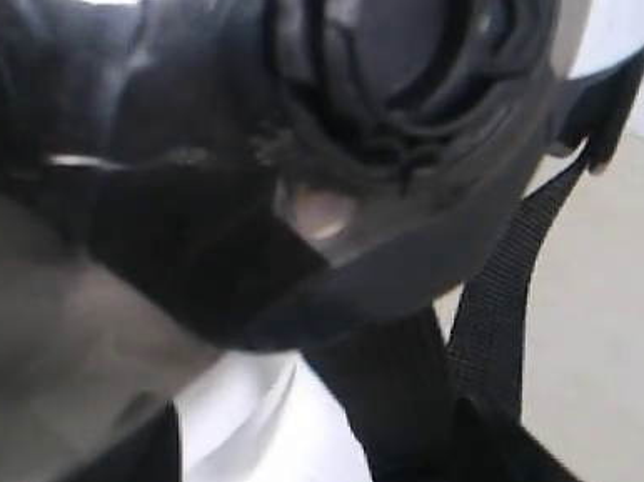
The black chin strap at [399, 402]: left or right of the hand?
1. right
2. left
1.
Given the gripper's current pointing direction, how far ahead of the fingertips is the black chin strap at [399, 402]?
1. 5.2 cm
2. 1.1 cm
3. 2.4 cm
3.
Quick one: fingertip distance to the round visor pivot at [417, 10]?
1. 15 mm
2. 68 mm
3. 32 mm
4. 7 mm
2.
